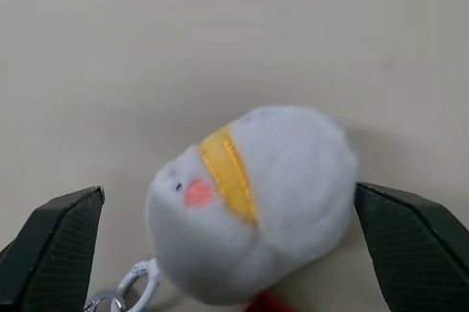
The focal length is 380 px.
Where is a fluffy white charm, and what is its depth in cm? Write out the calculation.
Pixel: (254, 204)
Edge pixels: (157, 259), (349, 146)
Span in the image = √((349 - 157)² + (259 - 146)²) = 223 px
Physical span ≈ 6.0 cm
Depth = focal length · physical span / span in the image = 380 · 6.0 / 223 = 10.2 cm
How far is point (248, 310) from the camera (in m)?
0.112
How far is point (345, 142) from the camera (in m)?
0.100
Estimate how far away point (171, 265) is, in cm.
10.4
